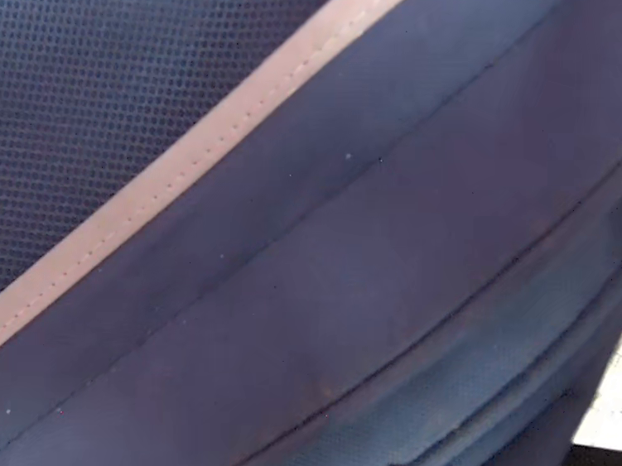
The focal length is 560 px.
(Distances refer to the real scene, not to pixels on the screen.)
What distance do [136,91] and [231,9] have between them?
26 millimetres

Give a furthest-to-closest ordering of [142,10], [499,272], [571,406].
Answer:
[571,406]
[499,272]
[142,10]

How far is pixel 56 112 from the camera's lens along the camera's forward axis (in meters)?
0.110

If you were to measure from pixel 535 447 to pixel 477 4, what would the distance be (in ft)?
0.327

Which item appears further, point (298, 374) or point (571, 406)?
point (571, 406)

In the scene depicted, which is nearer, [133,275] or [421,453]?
[133,275]

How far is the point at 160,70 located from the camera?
0.372 ft

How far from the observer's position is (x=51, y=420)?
0.121 meters

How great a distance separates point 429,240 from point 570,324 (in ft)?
0.146

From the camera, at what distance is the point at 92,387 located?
12.2 cm

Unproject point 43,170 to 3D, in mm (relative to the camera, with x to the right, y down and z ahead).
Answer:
(-59, -12, 112)

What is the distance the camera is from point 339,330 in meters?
0.128

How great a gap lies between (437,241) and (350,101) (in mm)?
34

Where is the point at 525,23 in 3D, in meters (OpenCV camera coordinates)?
(0.040, -0.040, 0.124)

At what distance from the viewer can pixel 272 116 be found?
115 mm

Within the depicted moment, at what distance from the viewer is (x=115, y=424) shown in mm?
123

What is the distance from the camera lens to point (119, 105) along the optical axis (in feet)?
0.371

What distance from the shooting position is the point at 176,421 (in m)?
0.125

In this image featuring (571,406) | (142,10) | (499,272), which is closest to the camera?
(142,10)

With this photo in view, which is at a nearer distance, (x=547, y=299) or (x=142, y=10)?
(x=142, y=10)

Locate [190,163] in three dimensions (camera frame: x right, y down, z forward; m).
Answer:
(-0.026, -0.013, 0.114)
